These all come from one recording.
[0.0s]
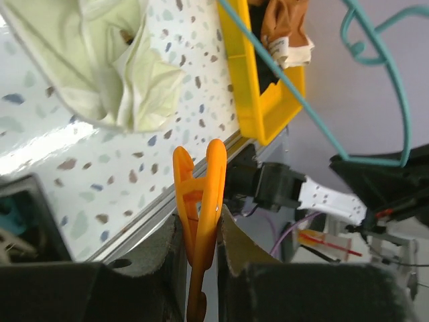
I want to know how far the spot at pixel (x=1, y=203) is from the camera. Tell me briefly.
8.9 inches from the camera.
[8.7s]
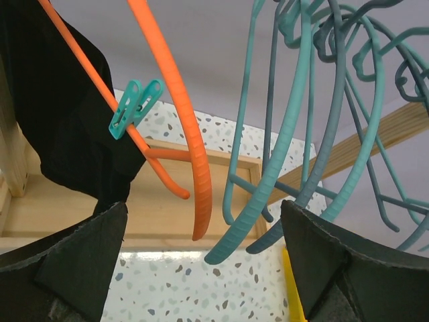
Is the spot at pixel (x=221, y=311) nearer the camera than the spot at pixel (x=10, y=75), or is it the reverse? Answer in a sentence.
The spot at pixel (x=10, y=75) is nearer the lens.
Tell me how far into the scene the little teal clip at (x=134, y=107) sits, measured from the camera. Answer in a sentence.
The depth is 7.1 inches.
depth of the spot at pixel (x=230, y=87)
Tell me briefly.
Roughly 26.8 inches from the viewpoint.
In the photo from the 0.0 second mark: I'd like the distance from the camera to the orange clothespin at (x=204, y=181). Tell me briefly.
Roughly 4.6 inches from the viewpoint.
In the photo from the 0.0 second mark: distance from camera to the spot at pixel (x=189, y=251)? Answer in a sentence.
The camera is 4.4 inches from the spot at pixel (x=189, y=251).
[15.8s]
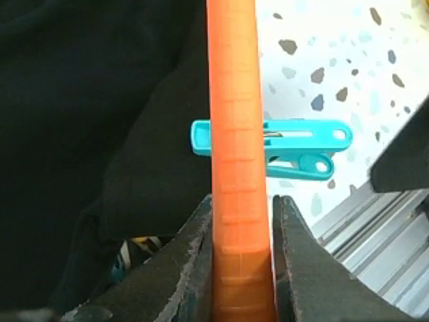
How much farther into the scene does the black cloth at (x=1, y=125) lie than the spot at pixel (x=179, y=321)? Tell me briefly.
9.3 inches farther.
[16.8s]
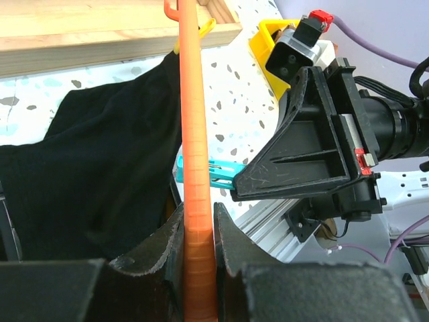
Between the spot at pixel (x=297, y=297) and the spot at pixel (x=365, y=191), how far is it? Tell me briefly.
Approximately 19.7 inches.
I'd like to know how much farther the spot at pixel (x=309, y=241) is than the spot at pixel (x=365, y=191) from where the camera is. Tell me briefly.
3.3 inches behind.
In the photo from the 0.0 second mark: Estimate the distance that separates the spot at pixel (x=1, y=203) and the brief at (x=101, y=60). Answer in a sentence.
I get 7.2 inches.
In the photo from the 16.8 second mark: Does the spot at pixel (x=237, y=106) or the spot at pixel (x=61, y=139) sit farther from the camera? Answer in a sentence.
The more distant is the spot at pixel (x=237, y=106).
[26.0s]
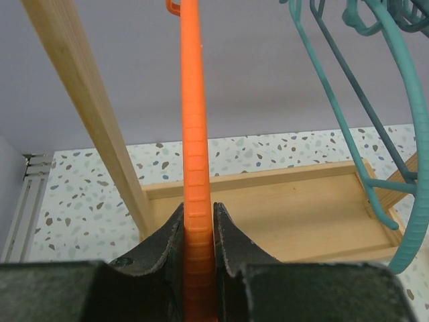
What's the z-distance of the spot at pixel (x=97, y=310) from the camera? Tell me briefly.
Maybe 1.3 inches.
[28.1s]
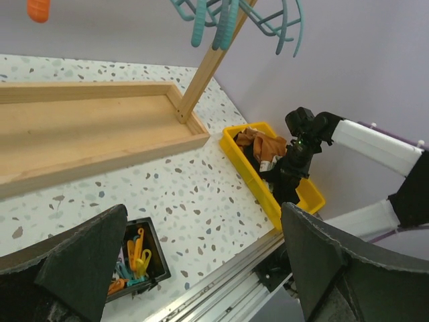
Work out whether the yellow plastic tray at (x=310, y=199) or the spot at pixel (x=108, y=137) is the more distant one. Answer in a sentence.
The yellow plastic tray at (x=310, y=199) is the more distant one.
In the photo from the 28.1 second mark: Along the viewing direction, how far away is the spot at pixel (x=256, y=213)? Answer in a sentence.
The camera is 30.7 inches from the spot at pixel (x=256, y=213).
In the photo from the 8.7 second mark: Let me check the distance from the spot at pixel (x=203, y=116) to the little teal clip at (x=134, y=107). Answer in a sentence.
It's about 23.4 inches.
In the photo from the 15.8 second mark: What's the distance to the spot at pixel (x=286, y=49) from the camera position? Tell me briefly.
18.0 inches or so.
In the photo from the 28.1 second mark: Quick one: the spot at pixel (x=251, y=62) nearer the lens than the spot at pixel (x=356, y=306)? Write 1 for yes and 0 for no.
0
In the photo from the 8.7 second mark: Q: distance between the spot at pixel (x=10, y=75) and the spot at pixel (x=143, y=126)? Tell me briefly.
roughly 15.1 inches
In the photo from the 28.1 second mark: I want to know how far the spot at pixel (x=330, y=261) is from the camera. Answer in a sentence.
That's 3.4 inches.
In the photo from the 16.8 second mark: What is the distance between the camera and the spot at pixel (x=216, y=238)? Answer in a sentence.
It's about 3.8 inches away.
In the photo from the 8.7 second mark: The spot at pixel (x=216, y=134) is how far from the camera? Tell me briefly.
Depth: 30.1 inches.
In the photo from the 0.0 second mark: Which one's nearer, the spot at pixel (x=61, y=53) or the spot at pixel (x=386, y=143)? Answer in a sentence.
The spot at pixel (x=61, y=53) is in front.
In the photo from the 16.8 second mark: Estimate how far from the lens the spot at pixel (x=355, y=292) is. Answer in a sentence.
The depth is 1.2 inches.
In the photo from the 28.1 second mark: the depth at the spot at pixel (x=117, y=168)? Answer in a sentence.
That's 24.3 inches.
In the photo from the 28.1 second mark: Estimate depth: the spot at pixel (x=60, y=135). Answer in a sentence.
The spot at pixel (x=60, y=135) sits about 23.1 inches away.
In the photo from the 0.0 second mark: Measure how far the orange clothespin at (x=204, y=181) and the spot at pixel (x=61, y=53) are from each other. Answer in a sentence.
It's about 10.1 inches.
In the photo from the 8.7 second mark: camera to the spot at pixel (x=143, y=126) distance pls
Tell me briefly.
Close to 25.9 inches.
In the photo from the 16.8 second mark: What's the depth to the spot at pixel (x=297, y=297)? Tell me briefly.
Approximately 1.2 inches.
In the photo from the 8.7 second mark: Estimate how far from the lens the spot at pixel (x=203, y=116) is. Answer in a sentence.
The camera is 30.2 inches from the spot at pixel (x=203, y=116).
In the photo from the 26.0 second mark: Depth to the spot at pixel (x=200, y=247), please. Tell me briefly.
3.8 inches or so.
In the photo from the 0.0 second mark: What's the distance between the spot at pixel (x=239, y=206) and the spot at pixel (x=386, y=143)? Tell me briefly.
Best guess: 15.7 inches.
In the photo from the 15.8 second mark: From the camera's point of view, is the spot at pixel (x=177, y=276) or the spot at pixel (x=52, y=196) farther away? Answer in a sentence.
The spot at pixel (x=52, y=196) is more distant.
